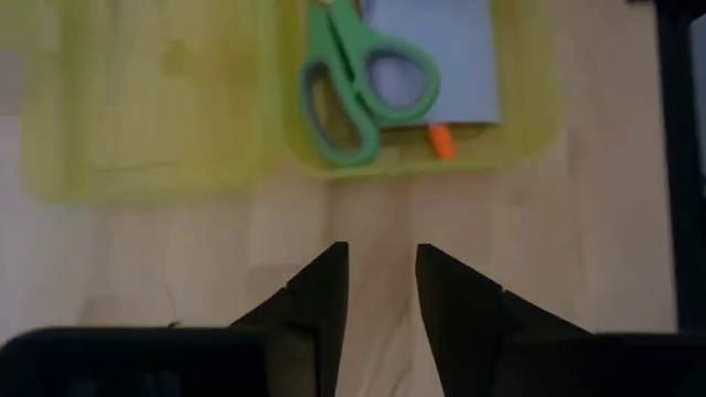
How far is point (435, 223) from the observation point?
0.669ft

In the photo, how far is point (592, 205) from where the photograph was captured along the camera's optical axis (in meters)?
0.21

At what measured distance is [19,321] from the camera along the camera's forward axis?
0.640ft

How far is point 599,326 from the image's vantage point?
0.20 meters

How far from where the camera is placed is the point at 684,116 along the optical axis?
213 mm

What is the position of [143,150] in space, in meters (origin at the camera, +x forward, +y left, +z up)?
(0.206, 0.123, 0.030)

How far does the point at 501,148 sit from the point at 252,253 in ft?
0.51

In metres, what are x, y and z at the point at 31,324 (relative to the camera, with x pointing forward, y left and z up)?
(0.195, 0.178, -0.067)

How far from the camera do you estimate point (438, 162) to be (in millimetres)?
207

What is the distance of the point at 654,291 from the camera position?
200 mm

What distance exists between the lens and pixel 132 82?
0.691 ft

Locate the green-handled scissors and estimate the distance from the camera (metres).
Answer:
(357,94), 0.191 metres

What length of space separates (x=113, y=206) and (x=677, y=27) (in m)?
0.36

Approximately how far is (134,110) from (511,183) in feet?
0.74

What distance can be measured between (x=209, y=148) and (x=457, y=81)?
0.479 ft
